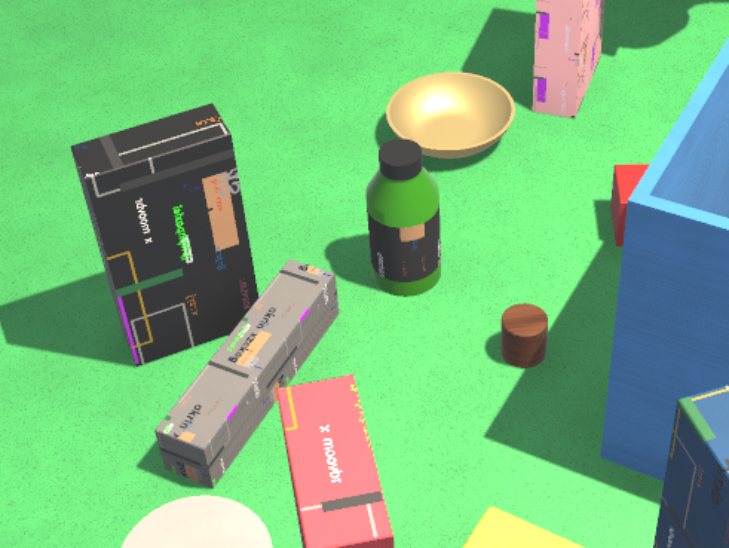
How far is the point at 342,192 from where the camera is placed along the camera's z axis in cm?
105.0

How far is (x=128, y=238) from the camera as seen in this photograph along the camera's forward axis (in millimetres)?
849

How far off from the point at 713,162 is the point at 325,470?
14.26 inches

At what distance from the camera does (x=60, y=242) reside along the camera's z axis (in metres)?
1.028

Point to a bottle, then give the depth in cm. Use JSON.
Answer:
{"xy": [404, 222], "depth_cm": 90.9}

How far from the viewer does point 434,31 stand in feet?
3.953

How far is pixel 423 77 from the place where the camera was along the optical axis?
110.6 centimetres

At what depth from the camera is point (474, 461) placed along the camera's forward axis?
0.849m

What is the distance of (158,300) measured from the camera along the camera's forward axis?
894mm

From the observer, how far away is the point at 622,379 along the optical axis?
2.575ft

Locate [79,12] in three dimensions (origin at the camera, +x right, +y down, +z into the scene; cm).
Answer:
(-27.7, -25.4, 126.7)

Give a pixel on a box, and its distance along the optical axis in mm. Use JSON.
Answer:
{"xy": [248, 373], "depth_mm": 859}

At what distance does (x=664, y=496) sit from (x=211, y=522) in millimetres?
284

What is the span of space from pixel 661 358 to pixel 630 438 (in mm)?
82

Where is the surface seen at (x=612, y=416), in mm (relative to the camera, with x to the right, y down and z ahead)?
(154, 89, 812)

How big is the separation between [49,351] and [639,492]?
427mm

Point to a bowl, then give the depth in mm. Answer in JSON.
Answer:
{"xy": [450, 113], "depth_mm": 1109}
